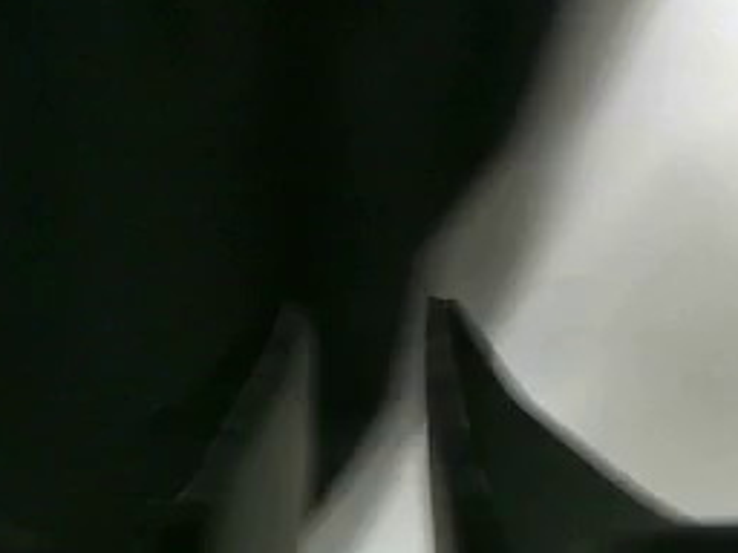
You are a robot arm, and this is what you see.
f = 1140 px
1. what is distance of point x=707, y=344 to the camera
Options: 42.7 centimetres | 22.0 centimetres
22.0 centimetres
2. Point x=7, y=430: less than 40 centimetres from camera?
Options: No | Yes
Yes
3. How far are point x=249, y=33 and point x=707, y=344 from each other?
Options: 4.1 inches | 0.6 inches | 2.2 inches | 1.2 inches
4.1 inches
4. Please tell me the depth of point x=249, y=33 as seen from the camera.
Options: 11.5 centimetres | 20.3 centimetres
20.3 centimetres
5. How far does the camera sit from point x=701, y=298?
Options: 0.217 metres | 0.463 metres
0.217 metres
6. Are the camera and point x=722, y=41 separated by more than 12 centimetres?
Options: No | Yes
Yes
